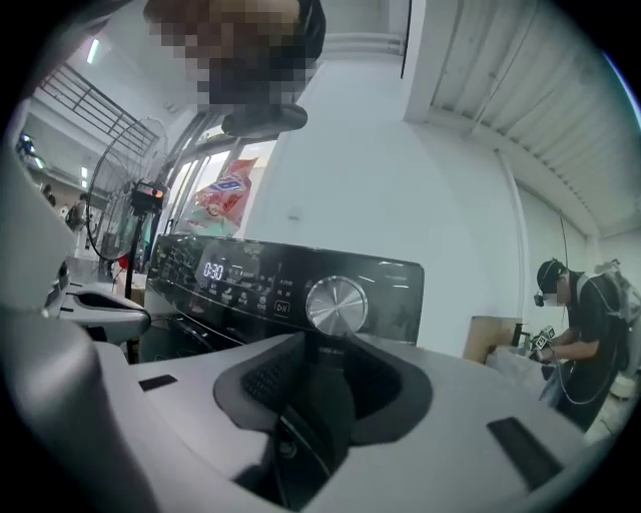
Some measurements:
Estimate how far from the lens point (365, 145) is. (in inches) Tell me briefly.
It's roughly 44.4 inches from the lens.
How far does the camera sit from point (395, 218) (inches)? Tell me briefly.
Somewhere near 39.4 inches.
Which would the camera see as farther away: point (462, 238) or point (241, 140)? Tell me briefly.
Looks like point (241, 140).
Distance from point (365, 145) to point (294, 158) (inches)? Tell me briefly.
Straight line: 25.0 inches.
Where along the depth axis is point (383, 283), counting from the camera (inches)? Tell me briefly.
Estimated at 6.7 inches.
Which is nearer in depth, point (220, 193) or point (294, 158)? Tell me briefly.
Point (220, 193) sits closer.
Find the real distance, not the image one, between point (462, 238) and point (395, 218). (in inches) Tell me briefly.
Close to 22.0 inches.
